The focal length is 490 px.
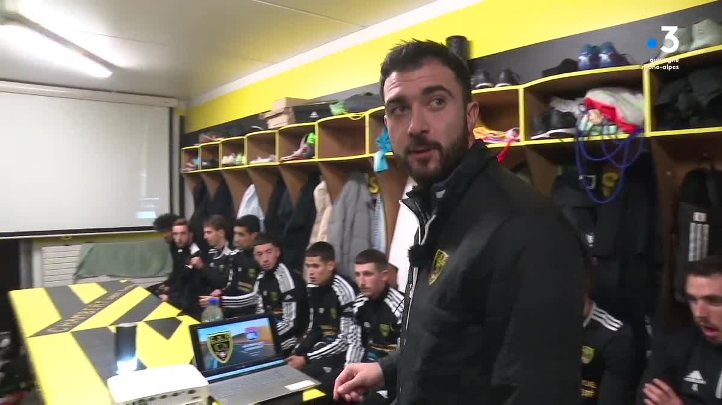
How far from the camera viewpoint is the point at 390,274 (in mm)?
2580

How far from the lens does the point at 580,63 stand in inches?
78.2

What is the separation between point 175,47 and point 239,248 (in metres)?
1.62

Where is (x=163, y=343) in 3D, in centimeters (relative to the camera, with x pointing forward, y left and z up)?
(211, 86, -61)

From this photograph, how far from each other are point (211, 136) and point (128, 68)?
3.22ft

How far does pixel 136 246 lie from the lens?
207 inches

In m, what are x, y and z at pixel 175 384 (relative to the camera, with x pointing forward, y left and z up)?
(1.27, 0.48, -0.48)

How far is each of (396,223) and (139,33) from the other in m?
2.25

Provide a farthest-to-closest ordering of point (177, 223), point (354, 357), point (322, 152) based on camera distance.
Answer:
point (177, 223)
point (322, 152)
point (354, 357)

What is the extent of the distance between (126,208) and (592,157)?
4.84 metres

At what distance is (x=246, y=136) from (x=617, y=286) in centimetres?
300

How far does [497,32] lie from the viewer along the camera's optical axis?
99.7 inches

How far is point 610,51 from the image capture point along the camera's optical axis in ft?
6.36

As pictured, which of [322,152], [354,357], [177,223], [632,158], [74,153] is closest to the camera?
[632,158]

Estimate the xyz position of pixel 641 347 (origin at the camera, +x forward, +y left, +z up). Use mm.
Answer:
(1900, -1097, -567)

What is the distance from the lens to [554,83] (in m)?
2.01

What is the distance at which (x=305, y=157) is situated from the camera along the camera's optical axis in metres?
3.36

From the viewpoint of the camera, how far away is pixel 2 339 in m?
4.04

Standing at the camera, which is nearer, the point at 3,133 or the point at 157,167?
the point at 3,133

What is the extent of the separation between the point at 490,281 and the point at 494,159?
0.84 ft

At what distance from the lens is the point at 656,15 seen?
1.96m

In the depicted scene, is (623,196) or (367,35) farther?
(367,35)

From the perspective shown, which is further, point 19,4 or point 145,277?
point 145,277
